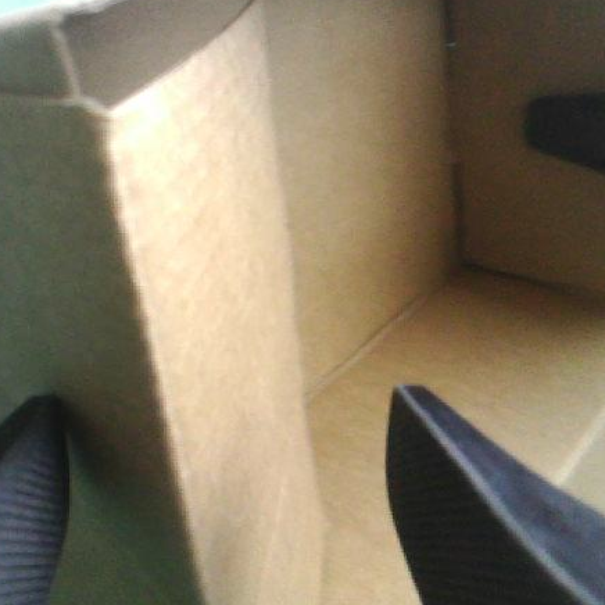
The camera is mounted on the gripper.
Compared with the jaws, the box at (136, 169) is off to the left.
